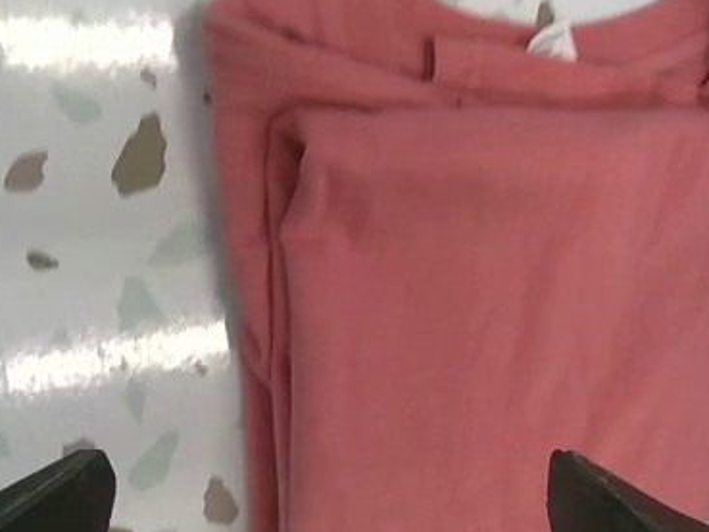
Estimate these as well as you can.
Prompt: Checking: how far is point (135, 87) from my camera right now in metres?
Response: 0.222 m

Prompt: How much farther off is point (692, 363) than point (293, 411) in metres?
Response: 0.079 m

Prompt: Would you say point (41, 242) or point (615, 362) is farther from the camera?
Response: point (615, 362)

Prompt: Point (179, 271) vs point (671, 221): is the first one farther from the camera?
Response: no

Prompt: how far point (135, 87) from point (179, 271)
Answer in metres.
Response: 0.056 m

